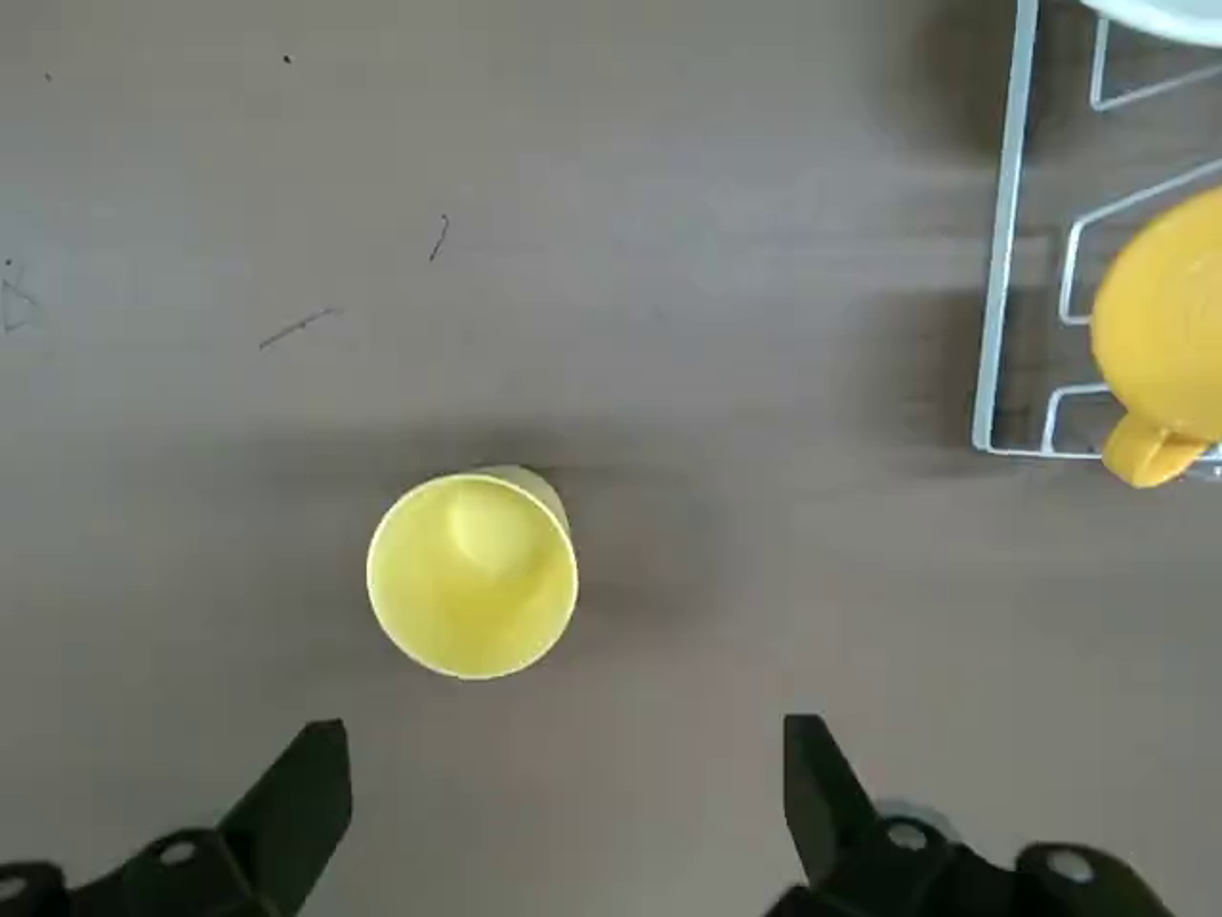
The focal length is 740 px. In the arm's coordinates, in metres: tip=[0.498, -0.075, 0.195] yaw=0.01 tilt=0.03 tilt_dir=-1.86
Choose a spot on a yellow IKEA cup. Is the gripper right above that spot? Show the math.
Yellow IKEA cup: pixel (1156, 319)
Where the gripper would land: (600, 519)
Offset right in the picture ~ 0.156 m
Offset up in the picture ~ 0.084 m
Picture right, in the arm's axes = (cos(yaw), sin(yaw)) = (cos(0.01), sin(0.01)) = (1.000, 0.010)
Picture up, in the arm's axes = (-sin(yaw), cos(yaw)) = (-0.010, 1.000)
Move = offset right * picture right + offset up * picture up = 0.156 * (1.000, 0.010) + 0.084 * (-0.010, 1.000) = (0.155, 0.086) m
Goal = tip + move = (0.498, -0.075) + (0.155, 0.086) = (0.653, 0.011) m
Length of the move = sqrt(0.155**2 + 0.086**2) = 0.177 m
Lined up (within 0.02 m)? 0.177 >= 0.02, so no
